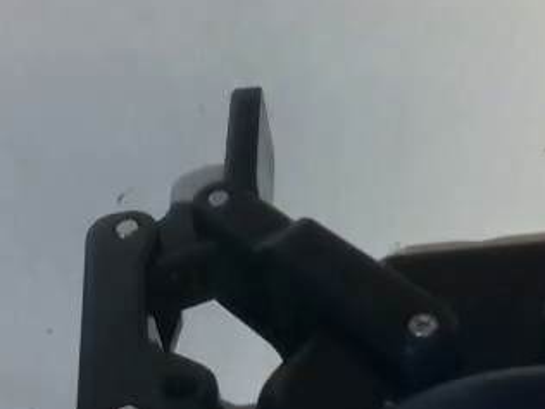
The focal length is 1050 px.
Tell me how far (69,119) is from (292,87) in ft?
0.38

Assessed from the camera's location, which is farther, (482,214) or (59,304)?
(59,304)

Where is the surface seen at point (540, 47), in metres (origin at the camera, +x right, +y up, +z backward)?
(0.127, 0.074, -0.493)

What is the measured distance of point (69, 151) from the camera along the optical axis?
21.91 inches

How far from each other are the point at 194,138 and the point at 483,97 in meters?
0.15

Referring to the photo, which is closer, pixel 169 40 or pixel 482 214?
pixel 169 40

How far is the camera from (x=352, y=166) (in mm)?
550

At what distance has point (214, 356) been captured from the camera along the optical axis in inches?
26.15

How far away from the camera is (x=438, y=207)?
1.856 feet

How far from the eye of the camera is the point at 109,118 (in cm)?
54.0

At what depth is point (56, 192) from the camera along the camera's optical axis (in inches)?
22.72

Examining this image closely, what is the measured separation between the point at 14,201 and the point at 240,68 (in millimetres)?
158

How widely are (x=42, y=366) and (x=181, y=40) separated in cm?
27.7

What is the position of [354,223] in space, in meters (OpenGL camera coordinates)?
(0.045, -0.010, -0.578)

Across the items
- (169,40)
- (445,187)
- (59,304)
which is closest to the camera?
(169,40)

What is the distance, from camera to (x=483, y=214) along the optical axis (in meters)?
0.57

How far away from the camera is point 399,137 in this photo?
53.5 cm

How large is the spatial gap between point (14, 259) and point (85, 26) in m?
0.17

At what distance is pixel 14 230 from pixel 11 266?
0.03 m

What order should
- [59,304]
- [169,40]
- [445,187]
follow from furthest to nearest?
1. [59,304]
2. [445,187]
3. [169,40]

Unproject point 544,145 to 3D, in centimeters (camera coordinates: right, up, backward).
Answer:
(13.9, 3.0, -53.2)

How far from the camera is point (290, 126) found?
53.5 cm

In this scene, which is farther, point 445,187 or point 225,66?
point 445,187
